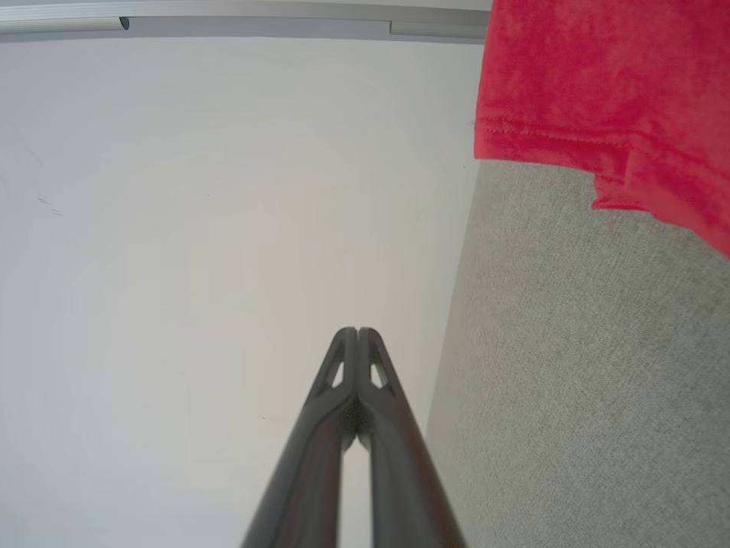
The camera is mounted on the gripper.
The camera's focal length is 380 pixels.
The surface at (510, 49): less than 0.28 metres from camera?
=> yes
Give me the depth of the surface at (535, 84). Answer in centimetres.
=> about 16.0 centimetres
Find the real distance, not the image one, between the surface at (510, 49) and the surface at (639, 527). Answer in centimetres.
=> about 22.0 centimetres
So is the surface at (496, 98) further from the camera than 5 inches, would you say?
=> yes
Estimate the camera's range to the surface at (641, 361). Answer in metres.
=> about 0.165 metres
